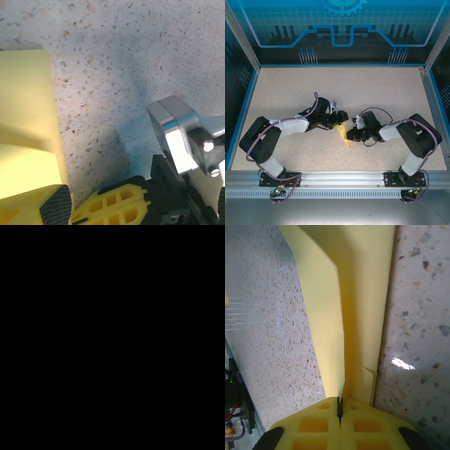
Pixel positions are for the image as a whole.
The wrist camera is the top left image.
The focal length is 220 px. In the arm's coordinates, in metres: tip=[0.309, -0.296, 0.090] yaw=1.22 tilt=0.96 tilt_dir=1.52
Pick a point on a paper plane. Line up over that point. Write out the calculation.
Paper plane: at (4, 120)
Where the gripper would land: (44, 151)
Offset right in the picture ≈ -0.021 m
Offset up in the picture ≈ 0.024 m
Picture right, in the arm's axes = (cos(yaw), sin(yaw)) = (cos(1.22), sin(1.22)) = (0.344, 0.939)
Picture up, in the arm's axes = (-sin(yaw), cos(yaw)) = (-0.939, 0.344)
Move = offset right × picture right + offset up × picture up = -0.021 × (0.344, 0.939) + 0.024 × (-0.939, 0.344) = (-0.030, -0.011) m
New position = tip + move = (0.309, -0.296) + (-0.030, -0.011) = (0.279, -0.307) m
Distance to move = √((-0.030)² + (-0.011)²) = 0.032 m
Lined up before moving (within 0.02 m)? 0.032 ≥ 0.02, so no
